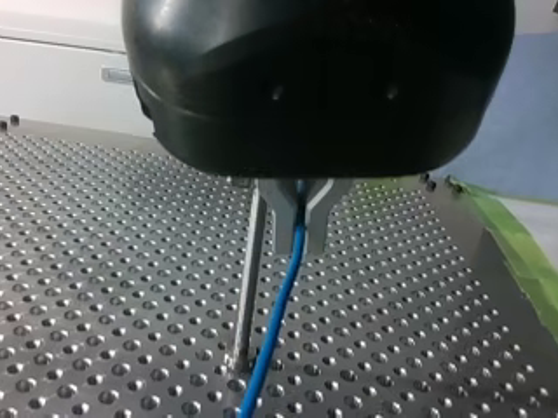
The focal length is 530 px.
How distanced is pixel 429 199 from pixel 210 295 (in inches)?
12.67

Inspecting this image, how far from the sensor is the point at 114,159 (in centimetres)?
55.8

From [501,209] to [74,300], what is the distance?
1.486 feet

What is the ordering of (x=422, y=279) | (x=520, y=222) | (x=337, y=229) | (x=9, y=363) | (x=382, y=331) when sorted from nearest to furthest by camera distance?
1. (x=9, y=363)
2. (x=382, y=331)
3. (x=422, y=279)
4. (x=337, y=229)
5. (x=520, y=222)

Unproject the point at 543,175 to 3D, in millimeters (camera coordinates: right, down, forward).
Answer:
(391, -50, 809)

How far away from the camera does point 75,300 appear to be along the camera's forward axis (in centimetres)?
31.6

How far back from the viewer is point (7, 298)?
0.308 m

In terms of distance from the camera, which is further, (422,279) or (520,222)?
(520,222)

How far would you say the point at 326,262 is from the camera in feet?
1.344

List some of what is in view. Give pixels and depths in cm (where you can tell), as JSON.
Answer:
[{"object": "blue cable", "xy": [279, 312]}, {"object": "thin metal post", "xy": [248, 277], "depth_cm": 26.4}]

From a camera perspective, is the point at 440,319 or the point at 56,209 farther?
the point at 56,209

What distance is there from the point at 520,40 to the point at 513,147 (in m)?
0.293

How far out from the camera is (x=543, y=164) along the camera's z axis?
823 millimetres

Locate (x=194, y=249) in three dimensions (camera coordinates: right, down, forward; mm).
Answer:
(-64, 31, 397)

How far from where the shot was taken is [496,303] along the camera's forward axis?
388 mm

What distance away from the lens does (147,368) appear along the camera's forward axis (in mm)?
271

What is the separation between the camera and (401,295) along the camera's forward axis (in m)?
0.379

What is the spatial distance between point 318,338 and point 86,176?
29.9 centimetres
